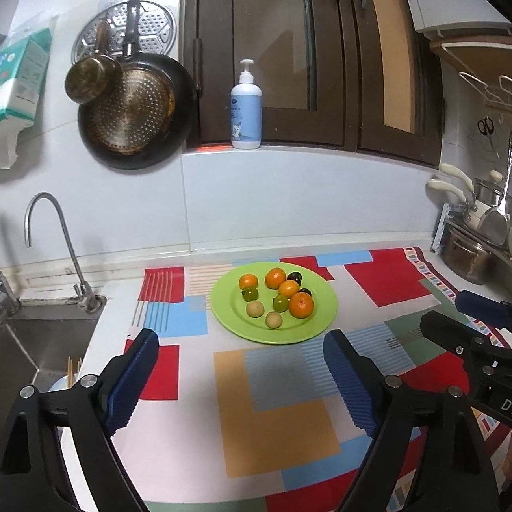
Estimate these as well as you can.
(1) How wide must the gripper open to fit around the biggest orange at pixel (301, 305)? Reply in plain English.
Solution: The biggest orange at pixel (301, 305) is roughly 0.041 metres across.
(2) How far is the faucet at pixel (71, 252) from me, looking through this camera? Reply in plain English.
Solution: The faucet at pixel (71, 252) has a depth from the camera of 0.362 metres.
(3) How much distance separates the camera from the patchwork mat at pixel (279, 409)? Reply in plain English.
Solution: The image puts the patchwork mat at pixel (279, 409) at a depth of 0.250 metres.
